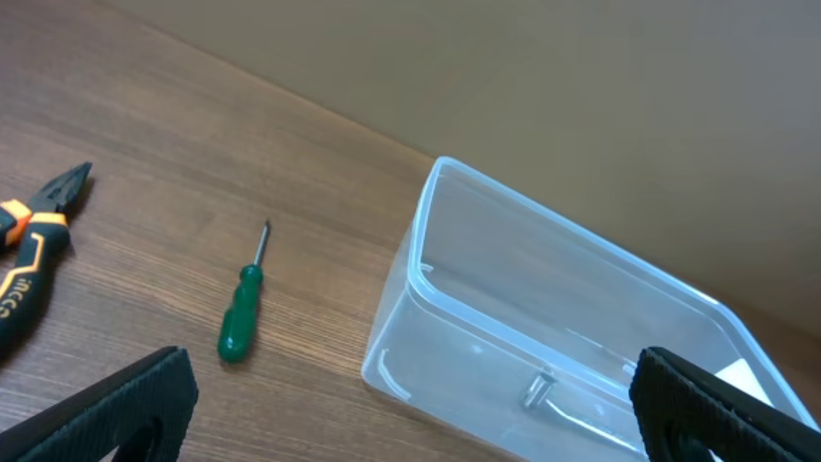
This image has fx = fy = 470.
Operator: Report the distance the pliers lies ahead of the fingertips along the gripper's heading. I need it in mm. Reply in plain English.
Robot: 154 mm in the pointing direction.
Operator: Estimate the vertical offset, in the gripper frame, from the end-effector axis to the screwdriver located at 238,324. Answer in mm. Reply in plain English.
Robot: Shift 109 mm down.
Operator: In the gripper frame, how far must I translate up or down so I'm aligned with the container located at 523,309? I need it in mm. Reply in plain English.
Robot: Move the gripper 209 mm down.
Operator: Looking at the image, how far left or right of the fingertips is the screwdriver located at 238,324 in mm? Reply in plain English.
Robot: Around 104 mm to the left.
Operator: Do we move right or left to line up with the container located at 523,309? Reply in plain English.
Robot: My answer: right.
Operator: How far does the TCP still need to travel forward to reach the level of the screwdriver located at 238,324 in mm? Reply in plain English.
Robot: It's 141 mm.
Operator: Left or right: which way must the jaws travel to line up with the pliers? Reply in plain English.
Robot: Left, that's it.
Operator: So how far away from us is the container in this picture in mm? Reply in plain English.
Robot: I'd estimate 439 mm.
